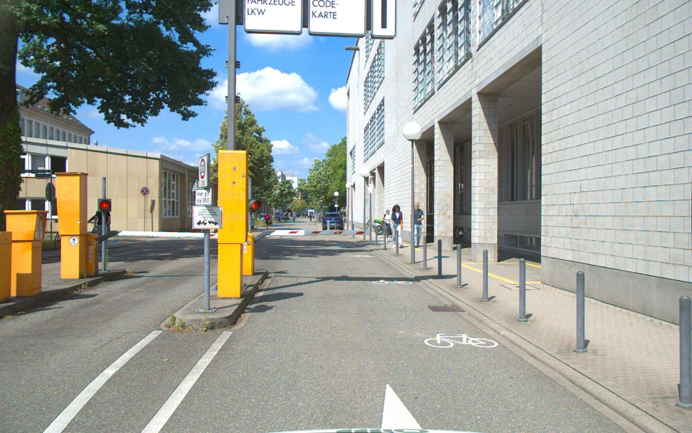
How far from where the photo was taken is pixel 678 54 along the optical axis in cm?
767

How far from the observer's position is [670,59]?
785 centimetres

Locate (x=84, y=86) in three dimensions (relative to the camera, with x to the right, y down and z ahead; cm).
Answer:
(-1114, -501, 2431)

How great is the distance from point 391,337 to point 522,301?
353 centimetres

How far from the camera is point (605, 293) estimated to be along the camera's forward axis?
31.5 feet

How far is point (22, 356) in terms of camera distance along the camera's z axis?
19.8ft

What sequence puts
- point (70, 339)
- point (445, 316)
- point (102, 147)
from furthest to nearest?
point (102, 147) → point (445, 316) → point (70, 339)

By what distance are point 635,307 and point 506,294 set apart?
7.84ft

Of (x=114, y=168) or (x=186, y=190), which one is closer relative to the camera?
(x=114, y=168)

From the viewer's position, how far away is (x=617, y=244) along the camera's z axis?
9.26m

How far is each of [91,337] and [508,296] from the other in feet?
22.3

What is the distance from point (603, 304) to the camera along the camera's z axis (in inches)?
362

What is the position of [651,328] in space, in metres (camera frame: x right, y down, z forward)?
(3.64, 1.34, 7.08)

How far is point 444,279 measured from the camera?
12946mm

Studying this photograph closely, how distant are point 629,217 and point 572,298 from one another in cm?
172

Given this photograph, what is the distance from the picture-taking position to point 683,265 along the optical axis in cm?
756

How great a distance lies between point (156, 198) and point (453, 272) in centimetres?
2742

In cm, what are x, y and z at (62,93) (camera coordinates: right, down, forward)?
(-1157, -455, 2330)

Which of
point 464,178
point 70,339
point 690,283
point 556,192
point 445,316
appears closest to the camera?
point 70,339

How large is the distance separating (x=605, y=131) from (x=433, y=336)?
4793 millimetres

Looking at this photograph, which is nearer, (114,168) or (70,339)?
(70,339)

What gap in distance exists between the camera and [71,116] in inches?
1021

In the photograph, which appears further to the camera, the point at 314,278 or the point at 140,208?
the point at 140,208
